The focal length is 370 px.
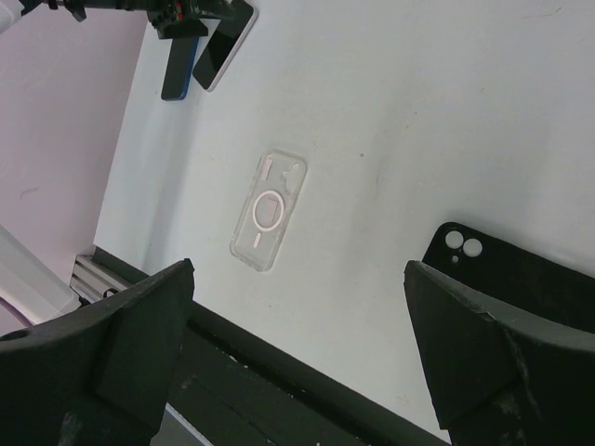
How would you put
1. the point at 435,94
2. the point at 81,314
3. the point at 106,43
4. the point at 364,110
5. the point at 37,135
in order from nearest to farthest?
the point at 81,314
the point at 435,94
the point at 364,110
the point at 37,135
the point at 106,43

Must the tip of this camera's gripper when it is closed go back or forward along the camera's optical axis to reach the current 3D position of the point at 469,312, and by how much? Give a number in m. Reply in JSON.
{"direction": "back", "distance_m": 0.059}

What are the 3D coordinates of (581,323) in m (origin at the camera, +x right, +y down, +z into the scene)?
(0.212, 0.075, 0.272)

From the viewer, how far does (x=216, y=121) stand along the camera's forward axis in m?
0.571

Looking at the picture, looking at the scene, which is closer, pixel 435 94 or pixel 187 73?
pixel 435 94

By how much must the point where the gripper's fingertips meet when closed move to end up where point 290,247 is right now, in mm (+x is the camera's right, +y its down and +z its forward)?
(-13, 11, 303)

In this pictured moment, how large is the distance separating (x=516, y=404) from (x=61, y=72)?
2.837 ft

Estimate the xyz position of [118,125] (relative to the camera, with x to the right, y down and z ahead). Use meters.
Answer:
(-0.402, -0.219, 0.793)

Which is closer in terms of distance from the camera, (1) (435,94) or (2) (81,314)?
(2) (81,314)

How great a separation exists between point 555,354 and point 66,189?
0.871 m

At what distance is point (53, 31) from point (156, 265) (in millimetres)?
481

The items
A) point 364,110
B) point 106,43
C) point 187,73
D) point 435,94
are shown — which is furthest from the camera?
point 106,43

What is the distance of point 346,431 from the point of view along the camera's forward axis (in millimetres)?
376

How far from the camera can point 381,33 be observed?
0.415 metres

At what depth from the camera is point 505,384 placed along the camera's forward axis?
7.5cm

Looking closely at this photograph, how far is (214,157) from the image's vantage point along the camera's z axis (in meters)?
0.562

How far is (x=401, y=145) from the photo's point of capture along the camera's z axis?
38.3 centimetres

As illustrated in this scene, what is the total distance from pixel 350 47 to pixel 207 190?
11.30 inches

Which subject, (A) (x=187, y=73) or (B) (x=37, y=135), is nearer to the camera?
(A) (x=187, y=73)

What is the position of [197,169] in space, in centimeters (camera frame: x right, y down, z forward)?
(-16.7, -9.0, 58.2)

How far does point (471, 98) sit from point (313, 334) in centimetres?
29.7

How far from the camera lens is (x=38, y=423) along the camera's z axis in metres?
0.065

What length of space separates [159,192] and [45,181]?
27.1 cm

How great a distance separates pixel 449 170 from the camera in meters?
0.350

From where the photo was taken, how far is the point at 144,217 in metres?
0.657

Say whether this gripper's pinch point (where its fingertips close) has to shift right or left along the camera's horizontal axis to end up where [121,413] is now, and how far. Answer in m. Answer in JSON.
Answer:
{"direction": "left", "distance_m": 0.044}

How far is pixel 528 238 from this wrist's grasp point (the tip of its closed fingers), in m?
0.247
